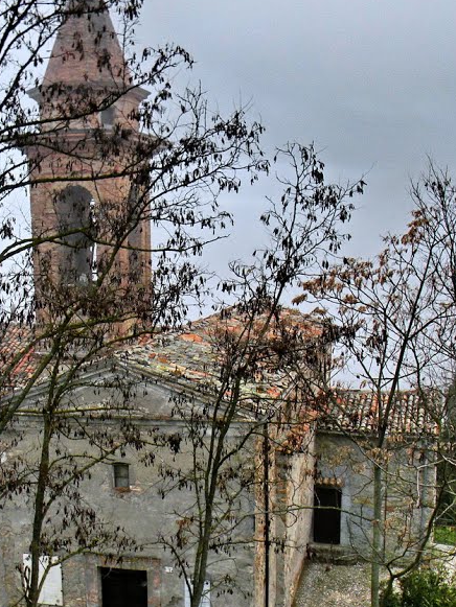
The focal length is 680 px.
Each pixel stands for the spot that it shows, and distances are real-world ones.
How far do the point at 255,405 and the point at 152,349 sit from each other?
11.1 feet

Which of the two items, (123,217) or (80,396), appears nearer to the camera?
(123,217)

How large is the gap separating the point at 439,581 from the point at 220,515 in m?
6.05

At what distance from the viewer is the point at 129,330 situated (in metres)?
10.3

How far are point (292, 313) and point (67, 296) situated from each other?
7.35 m

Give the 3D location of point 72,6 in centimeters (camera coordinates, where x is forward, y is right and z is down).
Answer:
(840, -184, -346)

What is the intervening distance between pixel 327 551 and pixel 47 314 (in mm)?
13522

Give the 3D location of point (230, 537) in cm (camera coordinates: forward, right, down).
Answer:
(1162, 5, 412)

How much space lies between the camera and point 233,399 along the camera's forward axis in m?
10.3

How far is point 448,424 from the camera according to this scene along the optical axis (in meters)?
12.3

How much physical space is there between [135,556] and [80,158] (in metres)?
7.68

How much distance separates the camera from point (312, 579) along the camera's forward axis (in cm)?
1862

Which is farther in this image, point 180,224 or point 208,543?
point 208,543

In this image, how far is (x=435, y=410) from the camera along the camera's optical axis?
1227 centimetres

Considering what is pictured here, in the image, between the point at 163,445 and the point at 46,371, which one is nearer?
the point at 163,445

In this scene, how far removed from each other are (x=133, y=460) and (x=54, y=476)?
1571 mm

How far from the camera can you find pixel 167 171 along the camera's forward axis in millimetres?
9103

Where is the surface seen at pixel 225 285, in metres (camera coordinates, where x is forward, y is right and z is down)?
(10.00, -0.05, -0.24)

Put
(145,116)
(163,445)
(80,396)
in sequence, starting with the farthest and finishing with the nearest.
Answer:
(80,396)
(163,445)
(145,116)

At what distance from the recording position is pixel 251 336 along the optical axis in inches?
433

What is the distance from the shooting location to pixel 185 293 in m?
9.46

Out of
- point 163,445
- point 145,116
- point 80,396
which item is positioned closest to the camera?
point 145,116

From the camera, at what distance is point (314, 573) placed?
19.1 m
